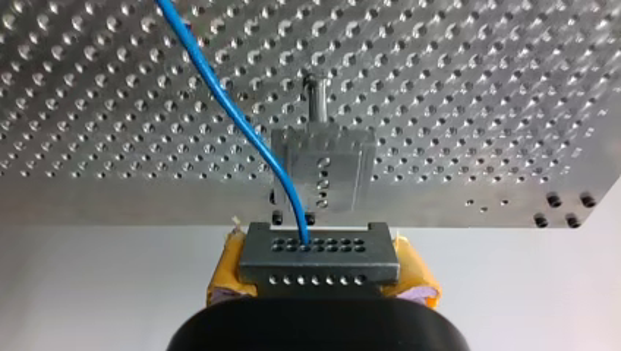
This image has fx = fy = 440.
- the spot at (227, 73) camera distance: 0.289m
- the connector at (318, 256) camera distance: 0.115m
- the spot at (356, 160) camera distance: 0.189m
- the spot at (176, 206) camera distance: 0.393m
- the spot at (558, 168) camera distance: 0.360m
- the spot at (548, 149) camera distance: 0.343m
